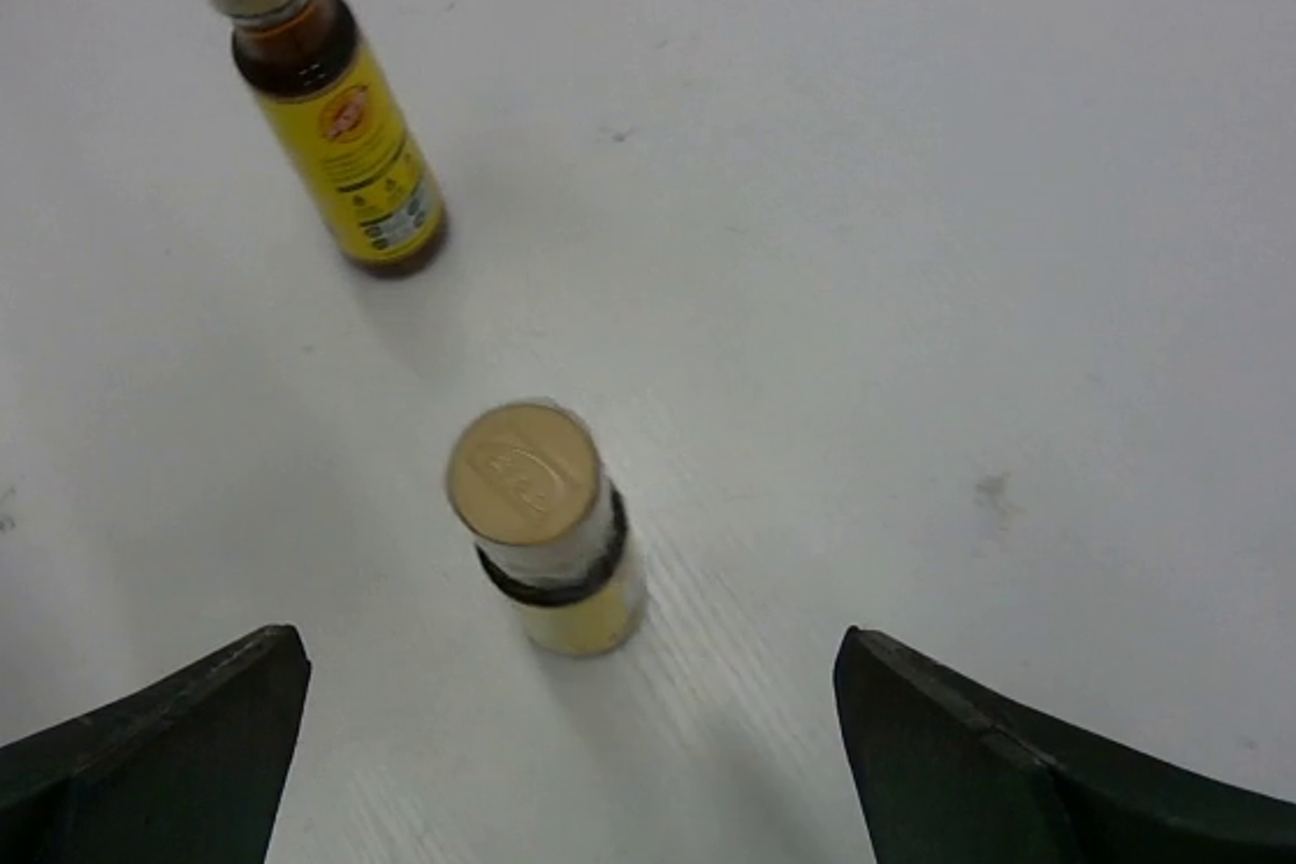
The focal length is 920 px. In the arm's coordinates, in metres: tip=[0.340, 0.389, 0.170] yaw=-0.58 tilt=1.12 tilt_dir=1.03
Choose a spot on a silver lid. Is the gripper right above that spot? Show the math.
Silver lid: pixel (235, 1)
Where the gripper would land: (603, 704)
Error right in the image ≈ -0.083 m
Error up in the image ≈ 0.160 m
Image right, in the arm's axes = (cos(yaw), sin(yaw)) = (cos(-0.58), sin(-0.58)) = (0.836, -0.548)
Image up, in the arm's axes = (-sin(yaw), cos(yaw)) = (0.548, 0.836)
Move = error right · image right + error up · image up = -0.083 · (0.836, -0.548) + 0.160 · (0.548, 0.836) = (0.018, 0.179) m
Goal = tip + move = (0.340, 0.389) + (0.018, 0.179) = (0.358, 0.568) m
Length of the move = √(0.018² + 0.179²) = 0.180 m
Lined up (within 0.02 m)? 0.180 ≥ 0.02, so no
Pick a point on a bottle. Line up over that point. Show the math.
Bottle: pixel (302, 56)
Where the gripper would land: (603, 704)
Error right in the image ≈ -0.073 m
Error up in the image ≈ 0.161 m
Image right, in the arm's axes = (cos(yaw), sin(yaw)) = (cos(-0.58), sin(-0.58)) = (0.836, -0.548)
Image up, in the arm's axes = (-sin(yaw), cos(yaw)) = (0.548, 0.836)
Move = error right · image right + error up · image up = -0.073 · (0.836, -0.548) + 0.161 · (0.548, 0.836) = (0.027, 0.175) m
Goal = tip + move = (0.340, 0.389) + (0.027, 0.175) = (0.367, 0.564) m
Length of the move = √(0.027² + 0.175²) = 0.177 m
Already lined up (within 0.02 m)? 0.177 ≥ 0.02, so no
